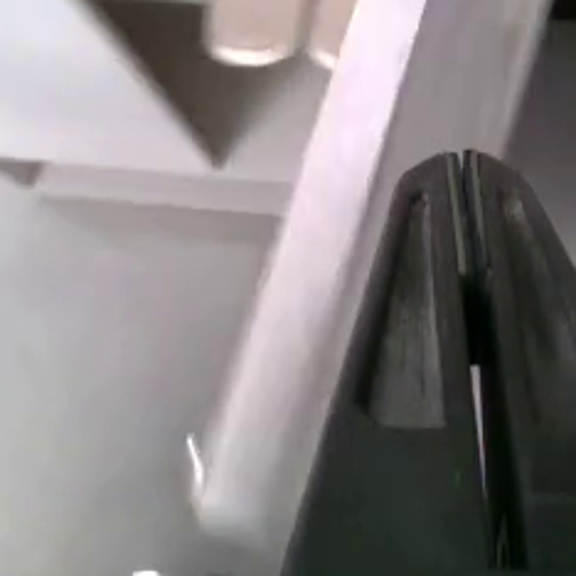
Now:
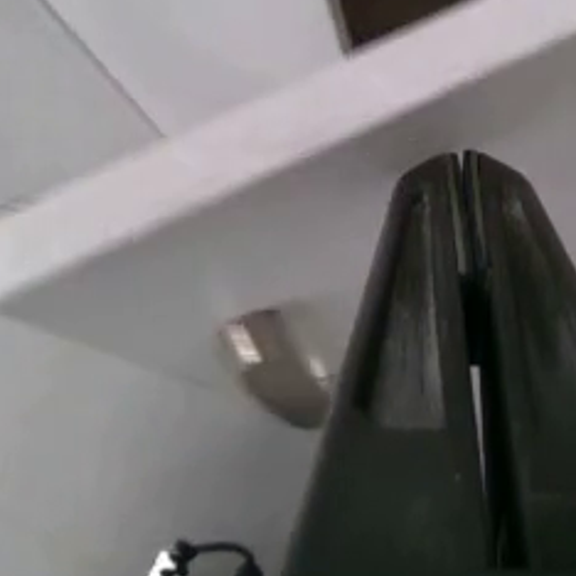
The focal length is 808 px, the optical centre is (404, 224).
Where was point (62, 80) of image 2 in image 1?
out of view
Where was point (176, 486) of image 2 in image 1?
[86, 478]
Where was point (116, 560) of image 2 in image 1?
[51, 566]
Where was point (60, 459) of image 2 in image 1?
out of view
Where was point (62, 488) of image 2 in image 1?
out of view
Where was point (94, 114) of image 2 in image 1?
out of view
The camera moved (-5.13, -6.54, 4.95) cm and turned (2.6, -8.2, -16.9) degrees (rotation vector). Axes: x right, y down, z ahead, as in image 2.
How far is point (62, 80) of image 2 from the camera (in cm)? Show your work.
Same point in image 1: out of view, so can't triangulate
Depth ≈ 111.7 cm
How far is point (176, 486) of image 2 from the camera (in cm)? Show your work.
Same point in image 1: (86, 478)
Lens distortion: small
Corrected for the turn = (86, 478) rotated by (-2.6, 8.2, 16.9) degrees = (147, 421)
Disparity in y = 421 - 486 = -65 px
Pixels from centre = 421 - 224 = 197 px
Depth = (focal length · move down - pixels from centre · move ahead) / disparity = (808 · (-6.54) - 197 · 4.95) / (-65) = (-5284.32 - 975.15) / (-65) = -6259.47 / (-65) = 96.3 cm
